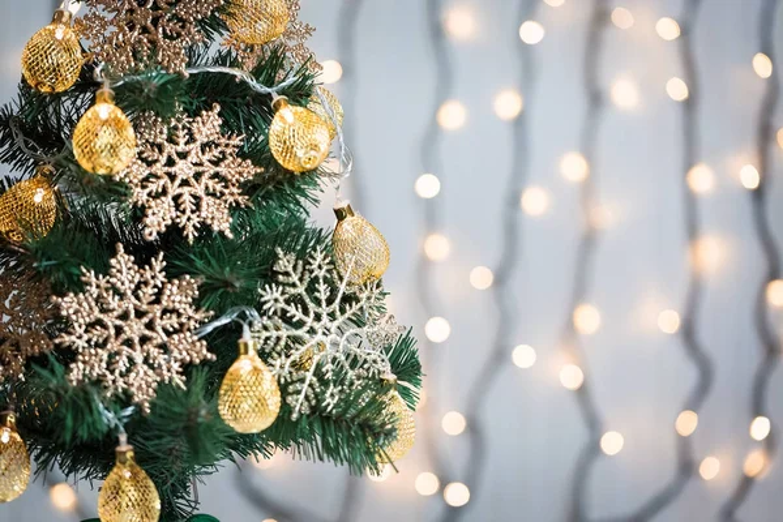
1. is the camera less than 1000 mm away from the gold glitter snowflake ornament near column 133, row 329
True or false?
True.
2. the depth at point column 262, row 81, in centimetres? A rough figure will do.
Point column 262, row 81 sits about 85 cm away.
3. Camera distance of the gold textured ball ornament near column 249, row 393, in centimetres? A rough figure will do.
It's 75 cm away.
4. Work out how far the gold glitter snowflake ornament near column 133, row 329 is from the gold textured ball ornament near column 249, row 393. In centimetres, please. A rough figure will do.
Around 9 cm.
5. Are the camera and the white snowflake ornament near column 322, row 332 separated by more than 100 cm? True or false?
False.
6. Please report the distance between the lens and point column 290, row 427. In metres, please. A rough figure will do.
0.82 m, roughly.
